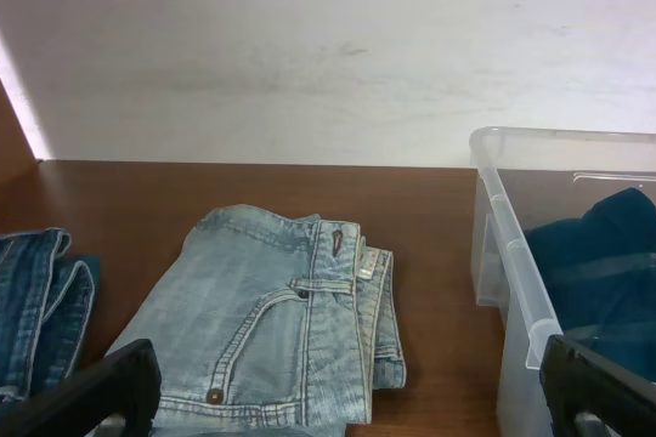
Which direction of camera yaw, left or right, would bring the container at (550, 170) closer to the middle of the image? Return JSON.
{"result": "right"}
Of right or left, which half of the picture contains the part of the container at (550, 170)? Return JSON.
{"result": "right"}
